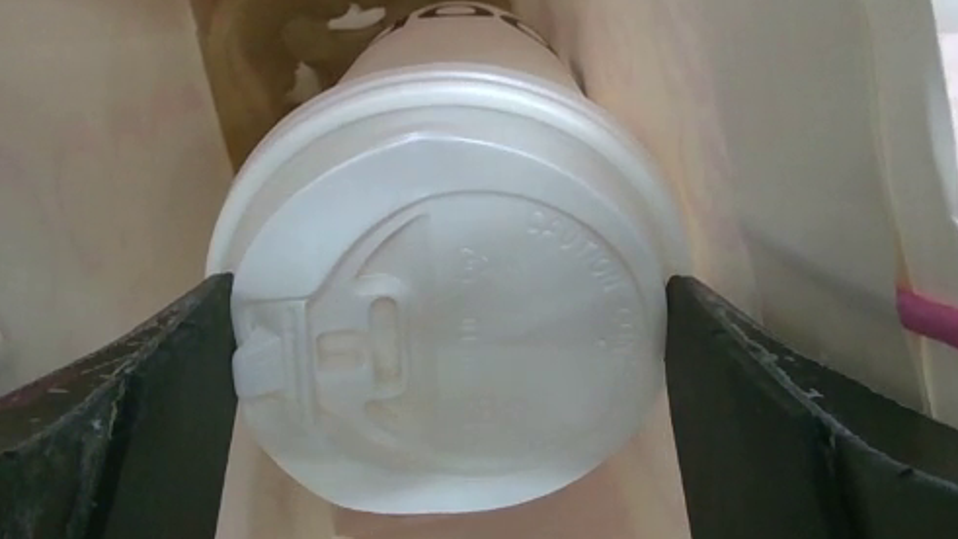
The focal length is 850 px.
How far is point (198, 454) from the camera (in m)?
0.115
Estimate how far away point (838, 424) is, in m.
0.082
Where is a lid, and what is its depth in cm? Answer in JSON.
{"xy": [447, 241], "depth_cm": 13.5}
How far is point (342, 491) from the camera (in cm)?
15.0
